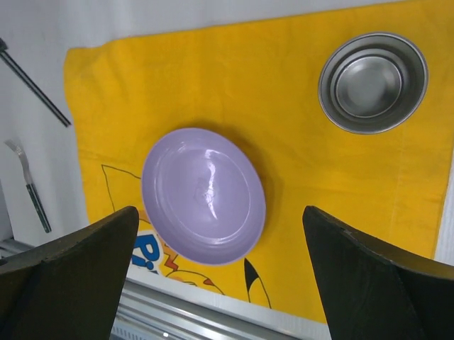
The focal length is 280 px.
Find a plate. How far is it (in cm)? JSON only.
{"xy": [203, 195], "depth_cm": 40.6}
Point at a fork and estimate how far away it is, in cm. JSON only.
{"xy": [28, 188], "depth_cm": 60.0}
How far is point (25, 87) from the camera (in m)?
0.532
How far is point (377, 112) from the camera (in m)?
0.288
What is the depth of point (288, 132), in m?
0.334
